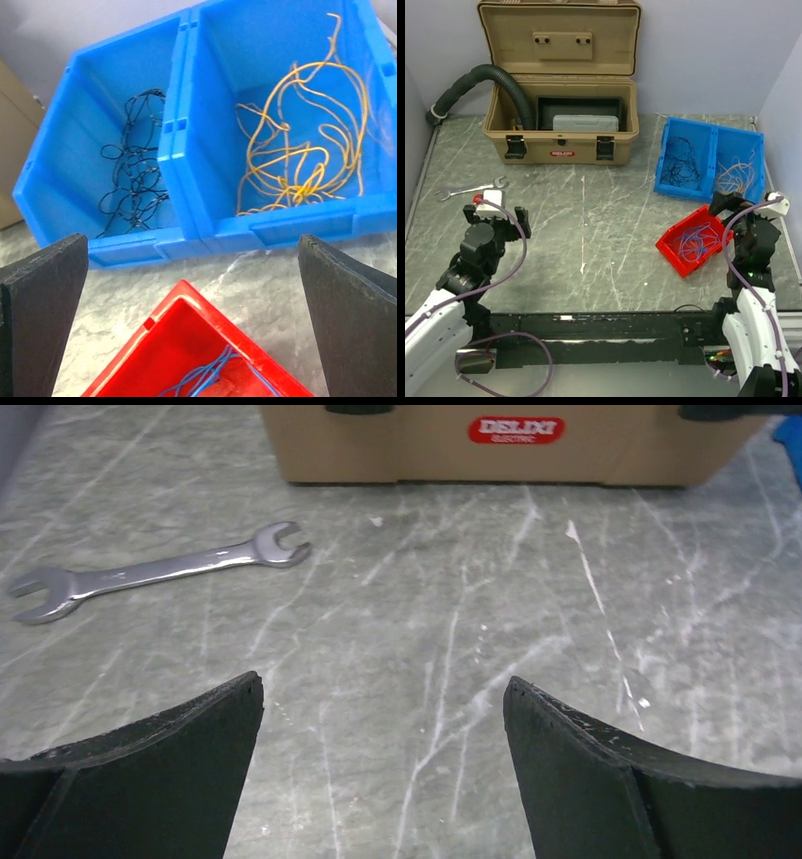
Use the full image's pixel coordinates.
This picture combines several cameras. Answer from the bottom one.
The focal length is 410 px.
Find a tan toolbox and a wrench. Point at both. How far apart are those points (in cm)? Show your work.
Tan toolbox: pixel (397, 443), depth ~ 33.6 cm
Wrench: pixel (156, 573), depth ~ 32.3 cm
Gap across the image ~ 22.1 cm
Depth gap = 33.6 - 32.3 = 1.3 cm
Distance = sqrt(gap across the image**2 + depth gap**2) = sqrt(22.1**2 + 1.3**2) = 22.1 cm
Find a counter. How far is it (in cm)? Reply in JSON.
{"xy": [454, 622], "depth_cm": 32.0}
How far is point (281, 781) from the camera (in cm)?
26.0
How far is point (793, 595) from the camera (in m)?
0.349
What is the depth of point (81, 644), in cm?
29.6
